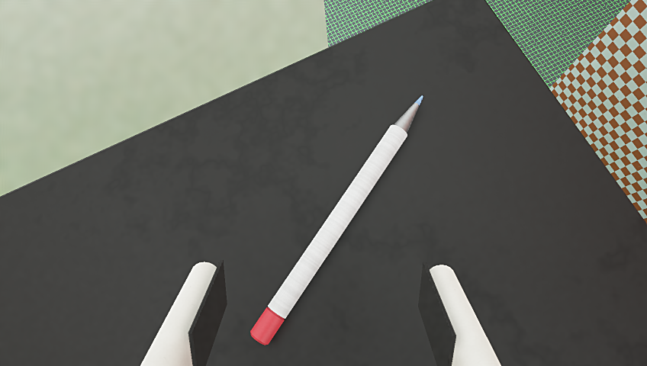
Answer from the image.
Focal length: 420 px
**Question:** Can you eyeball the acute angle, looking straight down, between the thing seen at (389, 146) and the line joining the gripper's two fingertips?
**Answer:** 56°

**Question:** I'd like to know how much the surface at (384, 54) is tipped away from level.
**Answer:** 0°

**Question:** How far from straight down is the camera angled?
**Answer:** 16°

